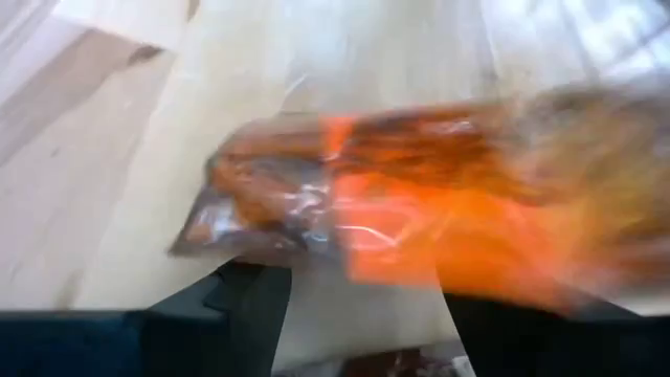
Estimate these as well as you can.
I want to know how far the surface at column 381, row 282 is from the camera.
11.3 cm
Please compute the straight-line distance between the surface at column 211, row 218 and the surface at column 511, row 361.
8.4 cm
What's the distance to the surface at column 127, row 173 from the camera position?
10.4 cm
Does the surface at column 511, row 361 or the surface at column 278, row 25 sit farther from the camera?
The surface at column 278, row 25
How far does the camera sit from the surface at column 88, row 107?
10.9 cm
depth of the surface at column 211, row 218
10.2 cm
What's the camera depth reading for the surface at column 188, row 177?
11.0 cm
